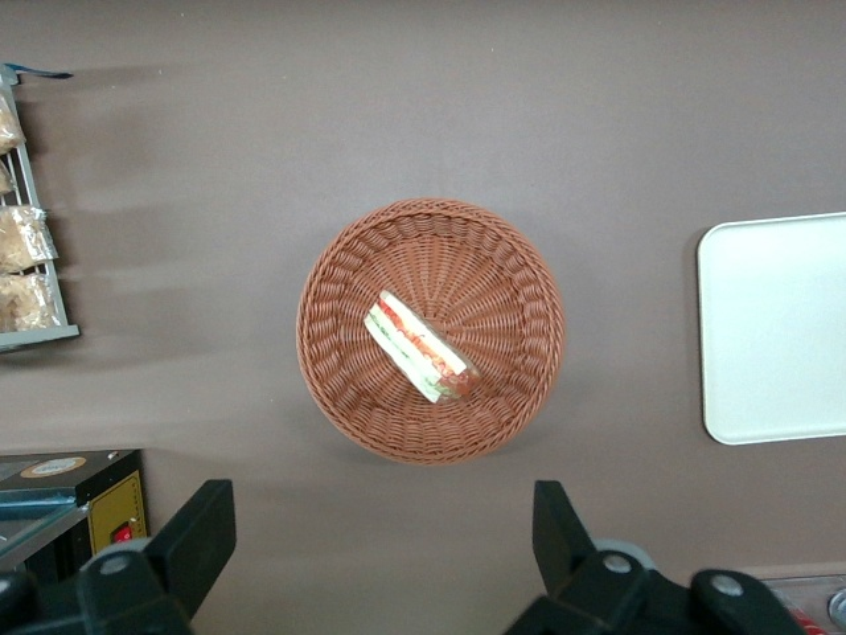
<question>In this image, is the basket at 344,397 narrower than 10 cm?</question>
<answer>Nope.</answer>
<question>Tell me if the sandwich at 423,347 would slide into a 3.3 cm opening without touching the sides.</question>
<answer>Nope.</answer>
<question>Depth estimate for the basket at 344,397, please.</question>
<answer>59.3 cm.</answer>
